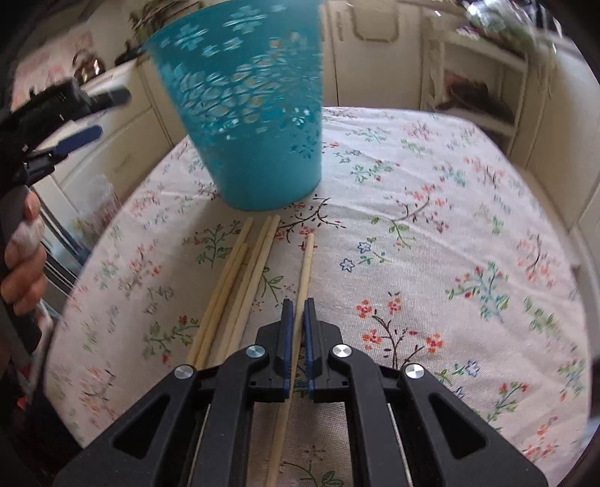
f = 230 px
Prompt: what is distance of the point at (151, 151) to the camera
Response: 113.3 centimetres.

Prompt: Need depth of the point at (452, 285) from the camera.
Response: 12.3 centimetres.

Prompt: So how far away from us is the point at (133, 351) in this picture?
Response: 12.0 centimetres.

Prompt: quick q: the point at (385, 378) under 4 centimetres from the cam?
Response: No.

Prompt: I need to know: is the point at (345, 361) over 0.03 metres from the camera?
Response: Yes.

